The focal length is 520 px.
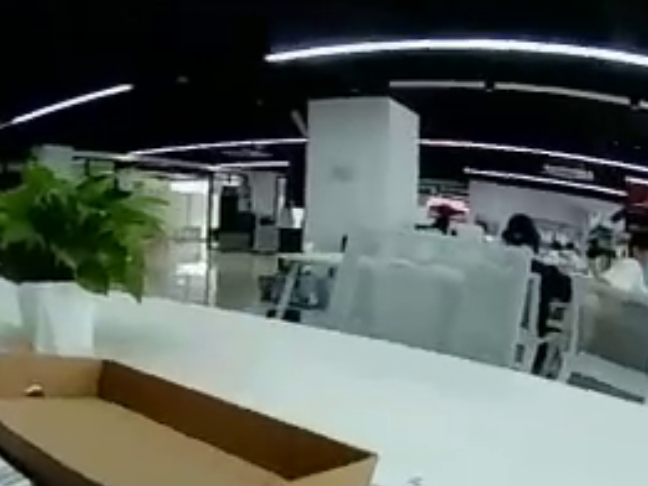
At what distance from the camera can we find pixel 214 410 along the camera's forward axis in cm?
40.8

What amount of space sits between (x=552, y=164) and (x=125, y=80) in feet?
14.71

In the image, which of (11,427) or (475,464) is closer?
(11,427)

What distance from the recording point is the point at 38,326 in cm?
79.3

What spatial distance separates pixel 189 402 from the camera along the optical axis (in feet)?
1.38

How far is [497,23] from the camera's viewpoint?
3.37m

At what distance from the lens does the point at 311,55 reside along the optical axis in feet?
14.43

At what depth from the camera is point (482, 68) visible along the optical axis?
460.6 cm

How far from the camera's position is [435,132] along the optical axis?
5.82m

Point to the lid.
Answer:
(172, 442)

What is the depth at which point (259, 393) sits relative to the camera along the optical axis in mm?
694

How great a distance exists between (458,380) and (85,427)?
0.67 m

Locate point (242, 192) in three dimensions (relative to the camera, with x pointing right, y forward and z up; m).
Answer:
(-0.843, 5.511, 0.547)

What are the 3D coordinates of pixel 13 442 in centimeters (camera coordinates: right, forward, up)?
(-21.2, 29.3, -13.2)

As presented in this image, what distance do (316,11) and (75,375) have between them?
11.859ft

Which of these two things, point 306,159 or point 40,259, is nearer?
point 40,259

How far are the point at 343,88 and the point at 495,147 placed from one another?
68.29 inches
